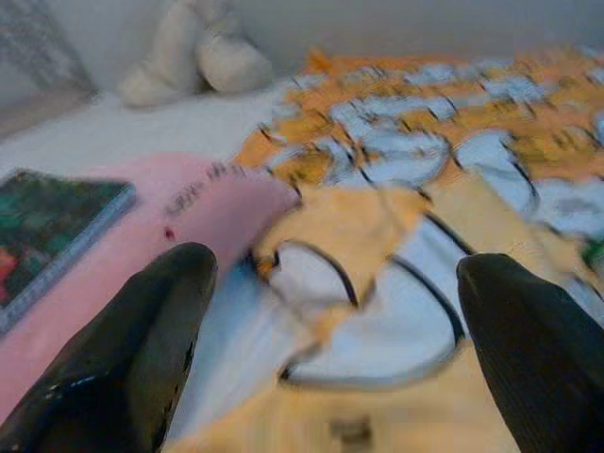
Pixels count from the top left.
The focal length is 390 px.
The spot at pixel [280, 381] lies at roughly 22.6 centimetres from the camera.
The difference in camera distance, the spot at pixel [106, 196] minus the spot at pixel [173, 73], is -73.9 centimetres.
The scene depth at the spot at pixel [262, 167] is 61.0 centimetres.
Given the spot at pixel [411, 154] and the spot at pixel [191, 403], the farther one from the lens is the spot at pixel [411, 154].
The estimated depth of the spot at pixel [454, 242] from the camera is 26.2 centimetres.
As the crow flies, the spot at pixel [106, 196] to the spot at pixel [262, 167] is 32.3 centimetres.
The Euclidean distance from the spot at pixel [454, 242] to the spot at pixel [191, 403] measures 21.9 centimetres.
